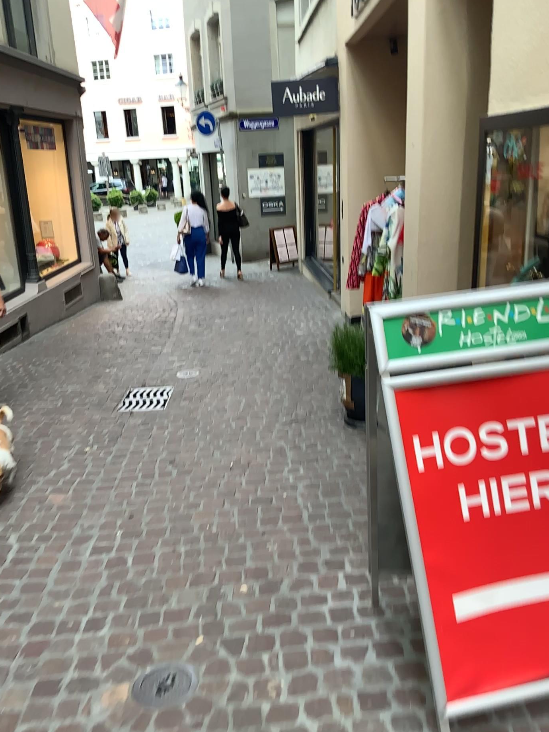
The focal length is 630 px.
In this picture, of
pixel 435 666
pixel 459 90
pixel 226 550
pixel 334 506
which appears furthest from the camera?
pixel 459 90

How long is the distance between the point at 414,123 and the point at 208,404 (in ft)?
7.65

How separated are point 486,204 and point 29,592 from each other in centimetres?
243

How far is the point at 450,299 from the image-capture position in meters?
1.74

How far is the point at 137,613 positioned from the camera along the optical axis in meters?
2.35

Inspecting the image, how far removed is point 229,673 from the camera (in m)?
2.01

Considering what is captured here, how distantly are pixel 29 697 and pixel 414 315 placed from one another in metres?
1.66

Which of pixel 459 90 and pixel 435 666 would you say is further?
pixel 459 90

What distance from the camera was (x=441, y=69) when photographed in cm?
345

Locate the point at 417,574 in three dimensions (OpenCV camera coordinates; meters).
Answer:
(0.38, 0.56, 1.69)

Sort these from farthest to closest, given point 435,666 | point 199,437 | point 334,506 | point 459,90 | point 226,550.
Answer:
point 199,437 → point 459,90 → point 334,506 → point 226,550 → point 435,666

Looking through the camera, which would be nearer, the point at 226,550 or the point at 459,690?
the point at 459,690

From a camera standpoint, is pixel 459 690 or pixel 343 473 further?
pixel 343 473

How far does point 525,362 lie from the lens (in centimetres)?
175

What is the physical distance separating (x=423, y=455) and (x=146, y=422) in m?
2.90

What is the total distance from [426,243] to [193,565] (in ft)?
7.33

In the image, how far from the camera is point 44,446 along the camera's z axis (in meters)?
3.97

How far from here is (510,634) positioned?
176 cm

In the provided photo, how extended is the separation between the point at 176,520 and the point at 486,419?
172 cm

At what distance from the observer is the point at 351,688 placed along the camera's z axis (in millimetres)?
1894

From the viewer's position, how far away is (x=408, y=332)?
5.71 feet

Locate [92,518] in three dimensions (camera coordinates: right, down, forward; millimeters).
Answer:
(-888, 740, 3087)

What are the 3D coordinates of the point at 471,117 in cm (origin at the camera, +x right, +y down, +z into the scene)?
(84, -106, 270)
